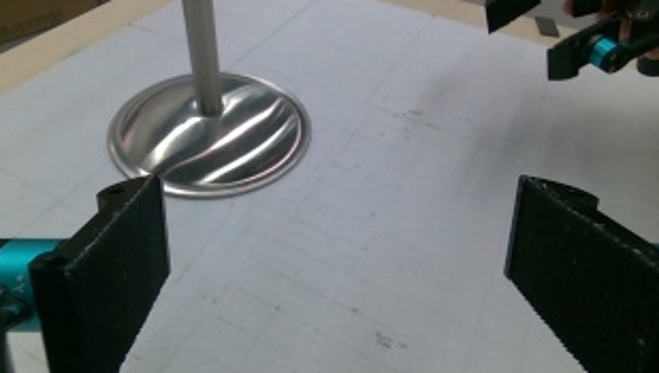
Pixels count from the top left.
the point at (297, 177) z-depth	313 millimetres
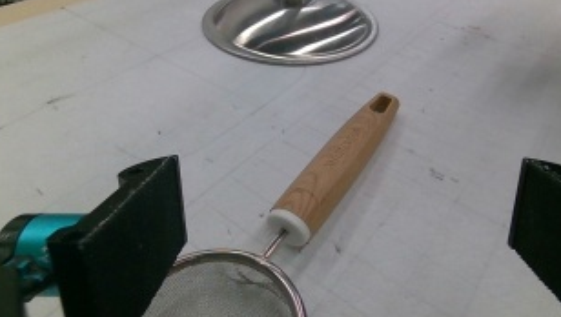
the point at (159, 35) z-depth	319 millimetres
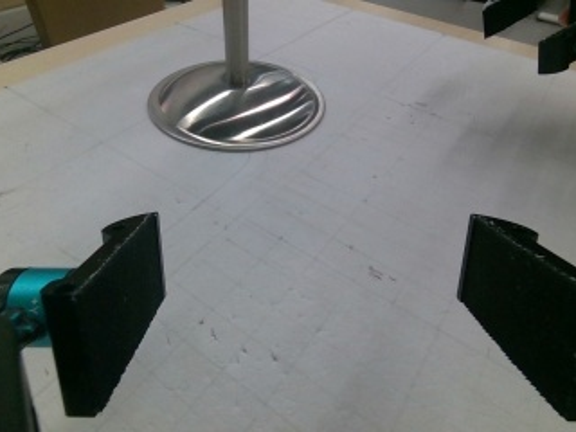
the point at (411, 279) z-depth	216 millimetres
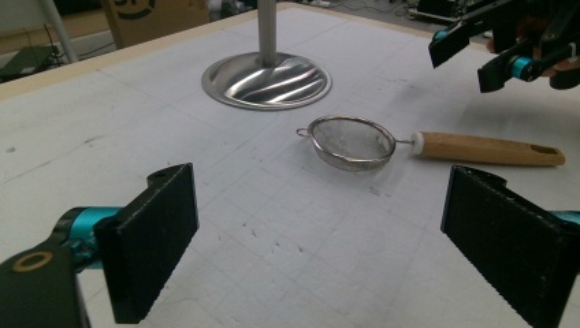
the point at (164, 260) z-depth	79 millimetres
